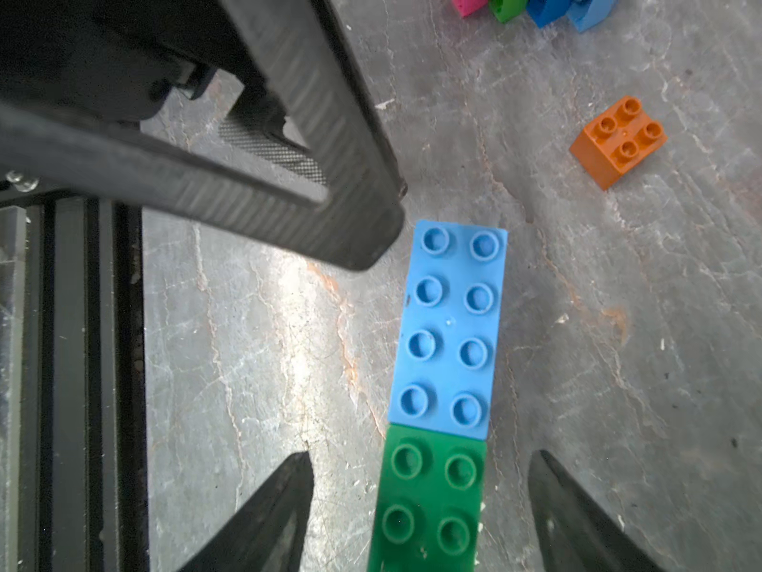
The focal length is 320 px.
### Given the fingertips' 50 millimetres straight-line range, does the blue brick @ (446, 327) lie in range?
Yep.

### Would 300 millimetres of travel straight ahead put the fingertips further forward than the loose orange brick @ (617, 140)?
Yep.

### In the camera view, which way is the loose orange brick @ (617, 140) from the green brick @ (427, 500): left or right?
Right.

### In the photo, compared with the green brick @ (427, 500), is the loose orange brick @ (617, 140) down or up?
Up.

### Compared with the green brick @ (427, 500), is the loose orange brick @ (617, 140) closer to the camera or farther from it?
Farther.

